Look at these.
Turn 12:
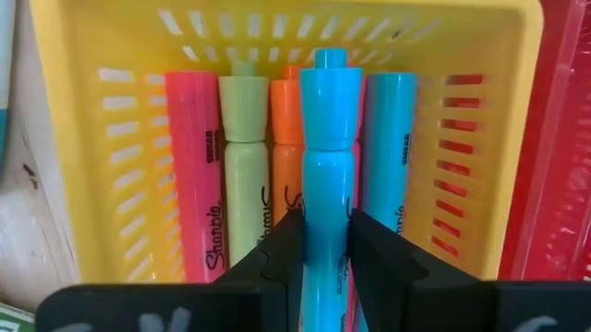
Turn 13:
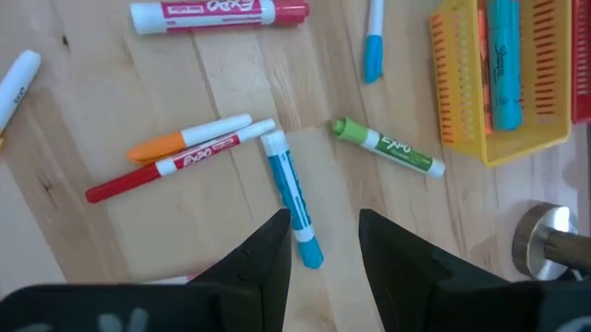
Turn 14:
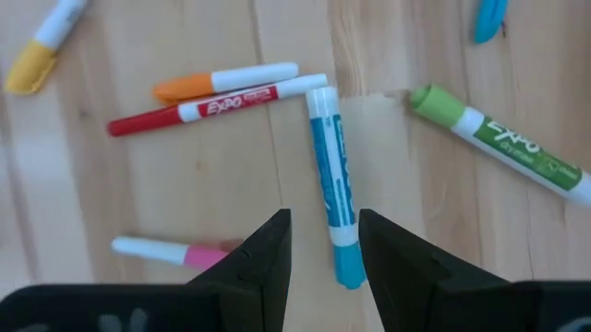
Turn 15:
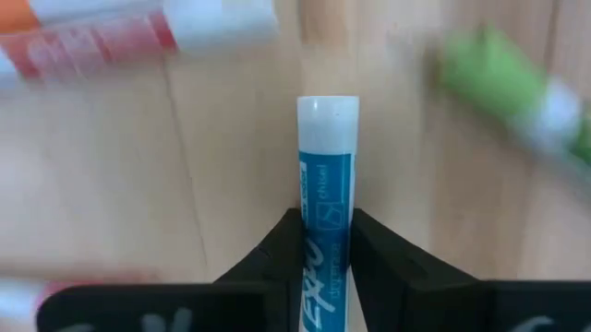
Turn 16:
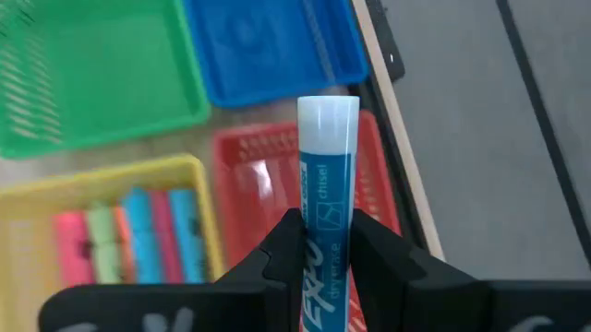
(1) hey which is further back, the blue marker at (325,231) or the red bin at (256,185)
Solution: The red bin
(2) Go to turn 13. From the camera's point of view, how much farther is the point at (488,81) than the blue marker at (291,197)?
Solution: 5 centimetres
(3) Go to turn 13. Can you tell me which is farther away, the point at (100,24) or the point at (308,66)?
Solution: The point at (308,66)
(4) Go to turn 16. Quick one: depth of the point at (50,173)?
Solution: 21 centimetres
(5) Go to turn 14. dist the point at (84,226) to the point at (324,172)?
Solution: 16 centimetres
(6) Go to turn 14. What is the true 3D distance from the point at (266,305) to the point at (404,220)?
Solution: 15 centimetres
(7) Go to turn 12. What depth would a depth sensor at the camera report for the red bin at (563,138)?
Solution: 15 centimetres
